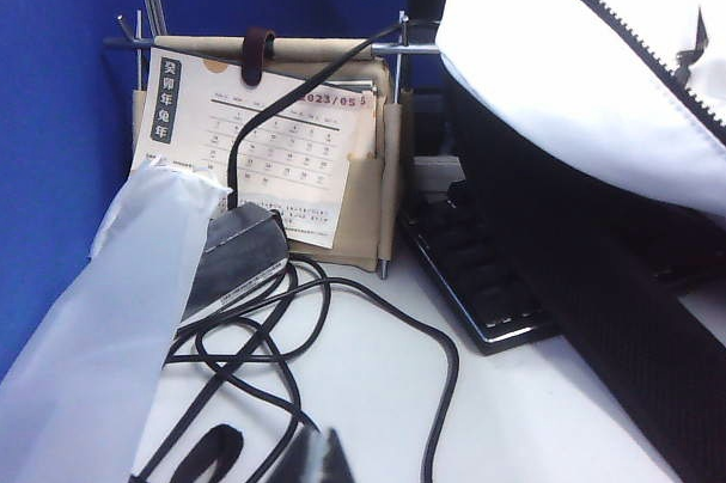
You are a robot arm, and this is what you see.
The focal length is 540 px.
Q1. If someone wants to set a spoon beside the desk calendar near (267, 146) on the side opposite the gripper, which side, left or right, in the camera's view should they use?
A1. left

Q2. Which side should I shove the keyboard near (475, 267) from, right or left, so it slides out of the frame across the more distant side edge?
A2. right

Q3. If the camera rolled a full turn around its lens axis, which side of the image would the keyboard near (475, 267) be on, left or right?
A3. right

